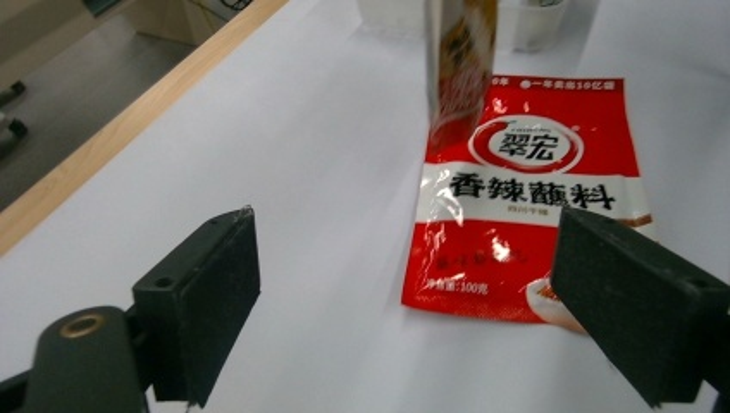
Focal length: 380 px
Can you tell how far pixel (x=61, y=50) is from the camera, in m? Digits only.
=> 1.141
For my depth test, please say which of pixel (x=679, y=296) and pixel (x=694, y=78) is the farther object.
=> pixel (x=694, y=78)
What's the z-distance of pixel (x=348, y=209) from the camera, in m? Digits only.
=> 0.292
